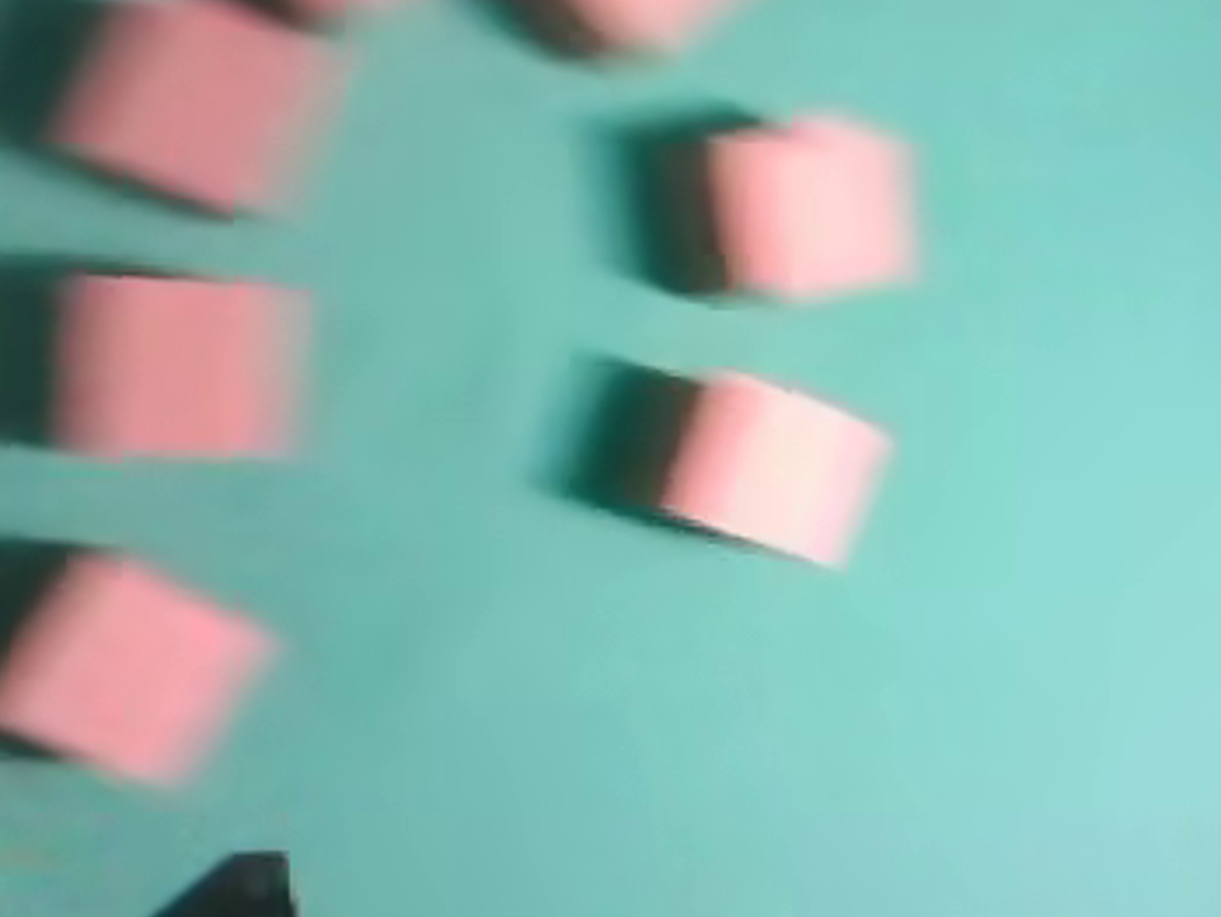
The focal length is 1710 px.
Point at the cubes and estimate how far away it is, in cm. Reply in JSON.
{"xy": [776, 461], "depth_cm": 33.5}
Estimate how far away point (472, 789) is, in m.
0.340
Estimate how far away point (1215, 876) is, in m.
0.420
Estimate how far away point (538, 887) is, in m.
0.348
